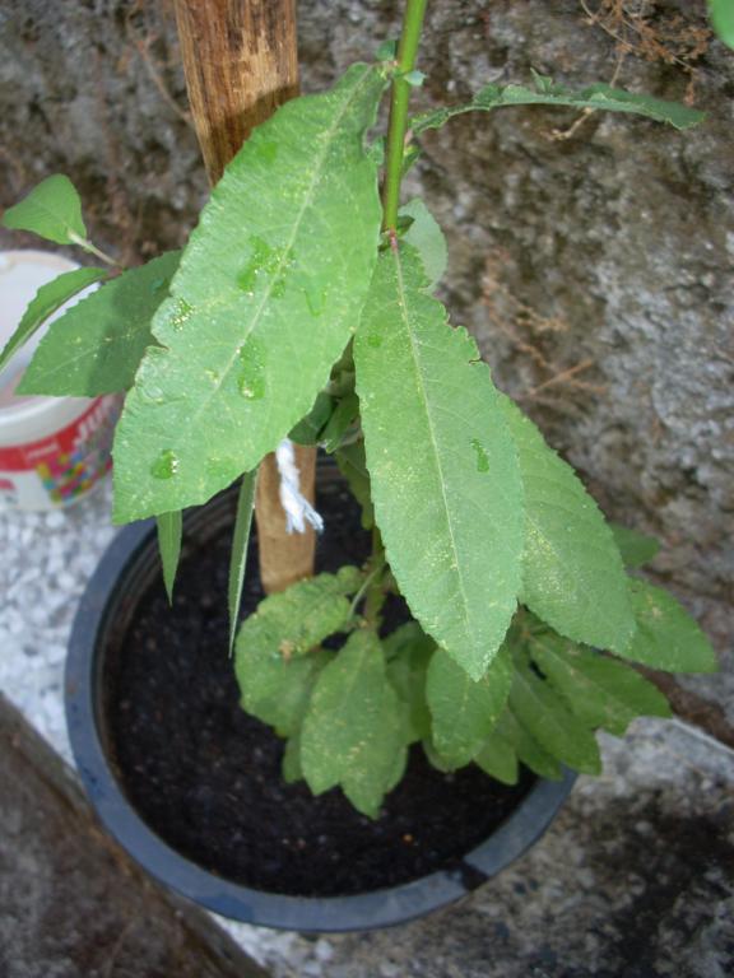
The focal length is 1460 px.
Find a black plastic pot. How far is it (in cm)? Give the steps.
Location: (181, 871)
Opposite edges: (70, 642), (433, 909)
Apparent size = √((433 - 70)² + (909 - 642)²) = 451 px
True size ≈ 26.9 cm
Depth = focal length · true size / apparent size = 1460 · 26.9 / 451 = 87.1 cm
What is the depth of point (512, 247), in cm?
91.4
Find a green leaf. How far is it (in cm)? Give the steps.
Location: (256, 302)
Opposite edges: (153, 512), (371, 69)
Apparent size = √((371 - 153)² + (512 - 69)²) = 494 px
True size ≈ 18.3 cm
Depth = focal length · true size / apparent size = 1460 · 18.3 / 494 = 54.1 cm
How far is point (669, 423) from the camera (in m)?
0.902
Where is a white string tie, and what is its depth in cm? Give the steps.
Location: (293, 492)
Opposite edges: (280, 442), (305, 531)
Apparent size = √((305 - 280)² + (531 - 442)²) = 92 px
True size ≈ 4.4 cm
Depth = focal length · true size / apparent size = 1460 · 4.4 / 92 = 69.8 cm
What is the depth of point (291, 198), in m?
0.544
